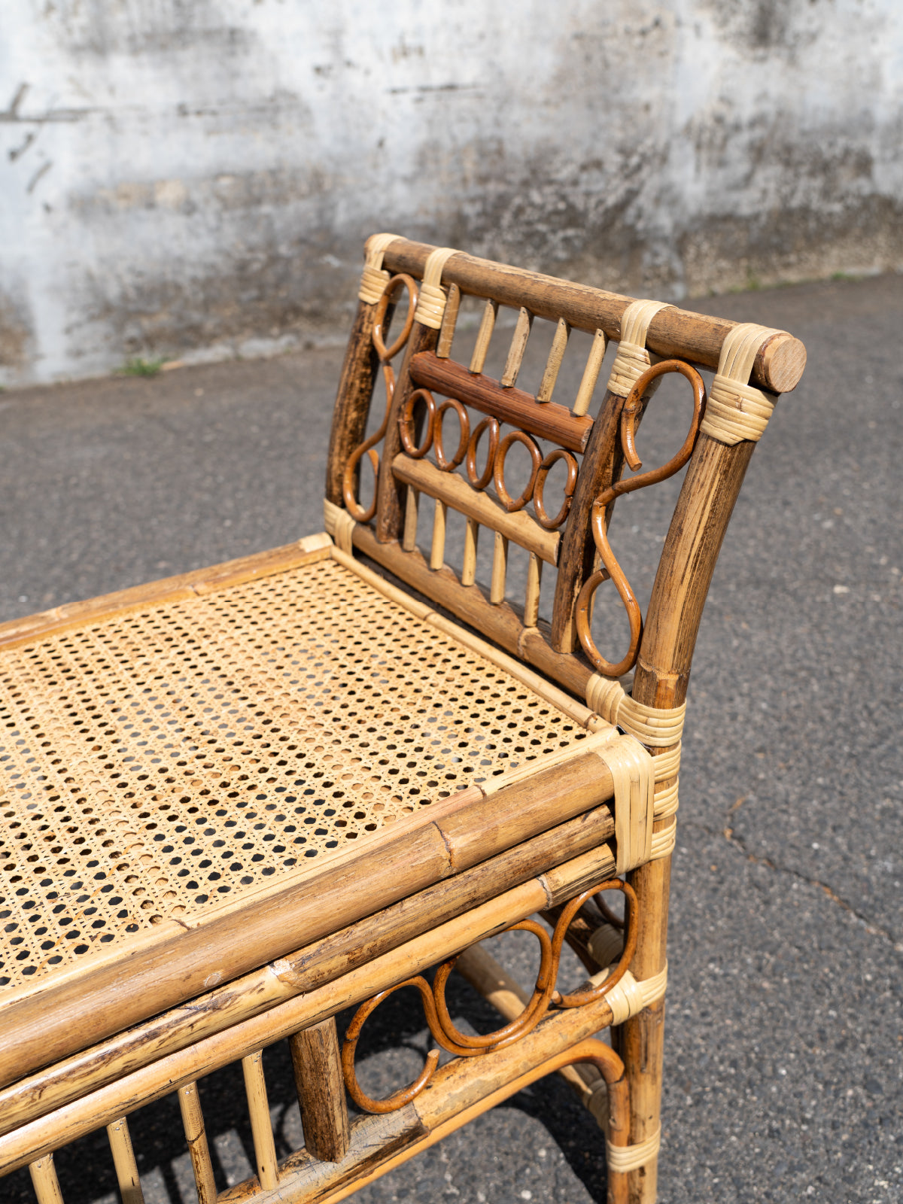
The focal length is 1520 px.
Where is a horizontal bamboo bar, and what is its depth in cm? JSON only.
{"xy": [605, 311], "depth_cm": 108.9}
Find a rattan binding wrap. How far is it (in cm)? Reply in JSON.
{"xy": [736, 389], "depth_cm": 97.9}
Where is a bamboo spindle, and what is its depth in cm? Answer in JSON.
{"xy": [320, 1089], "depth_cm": 99.5}
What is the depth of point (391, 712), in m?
1.148
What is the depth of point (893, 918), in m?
1.517
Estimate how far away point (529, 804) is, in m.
1.023
